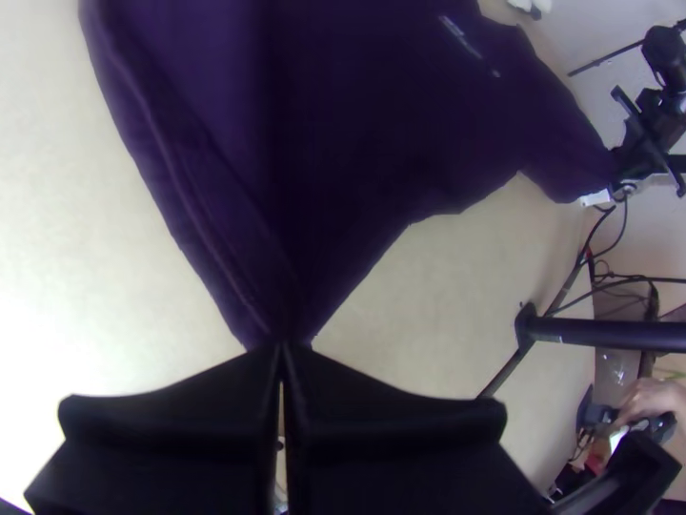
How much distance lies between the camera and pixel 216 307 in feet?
0.666

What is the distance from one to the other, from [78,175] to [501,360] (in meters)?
0.430

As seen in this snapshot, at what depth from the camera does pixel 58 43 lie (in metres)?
0.152

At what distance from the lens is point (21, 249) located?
0.465 feet

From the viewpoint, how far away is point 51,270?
0.153m

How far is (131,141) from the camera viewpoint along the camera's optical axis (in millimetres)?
184

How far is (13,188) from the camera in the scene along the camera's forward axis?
0.139 m

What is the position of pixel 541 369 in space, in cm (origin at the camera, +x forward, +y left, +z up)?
(37.6, -28.2, -14.7)

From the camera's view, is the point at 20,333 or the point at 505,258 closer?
the point at 20,333

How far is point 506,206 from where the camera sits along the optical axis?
34.8 centimetres

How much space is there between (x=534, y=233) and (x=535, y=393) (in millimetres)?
213

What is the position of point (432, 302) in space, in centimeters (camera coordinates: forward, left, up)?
(28.3, -8.0, -3.9)

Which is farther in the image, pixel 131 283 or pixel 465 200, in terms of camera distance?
pixel 465 200

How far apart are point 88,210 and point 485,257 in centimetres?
35.3

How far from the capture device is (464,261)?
1.004 ft

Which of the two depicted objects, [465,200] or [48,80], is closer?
[48,80]

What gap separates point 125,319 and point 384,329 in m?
0.193

